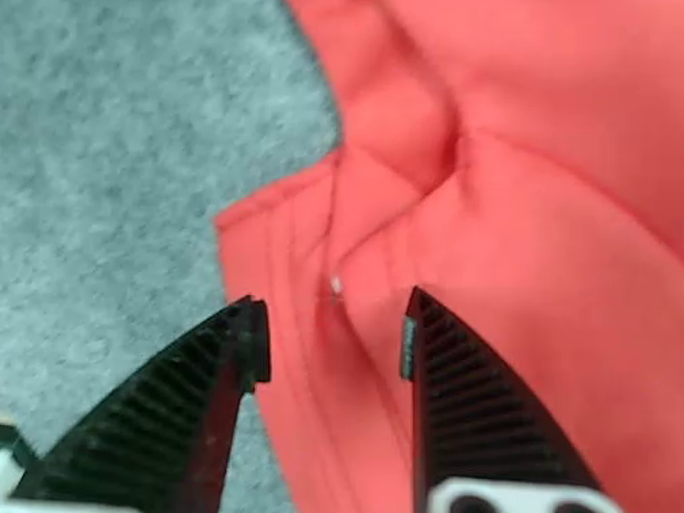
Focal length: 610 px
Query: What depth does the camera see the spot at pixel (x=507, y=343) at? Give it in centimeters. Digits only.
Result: 14.7
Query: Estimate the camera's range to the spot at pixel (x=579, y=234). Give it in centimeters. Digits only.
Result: 13.5
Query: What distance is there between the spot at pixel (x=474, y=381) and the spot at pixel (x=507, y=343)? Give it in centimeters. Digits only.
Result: 4.6
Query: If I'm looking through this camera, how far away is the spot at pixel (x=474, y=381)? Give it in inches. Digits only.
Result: 4.1
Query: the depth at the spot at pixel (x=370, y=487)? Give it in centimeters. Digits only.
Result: 18.0
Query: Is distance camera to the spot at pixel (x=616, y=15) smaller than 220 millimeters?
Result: Yes
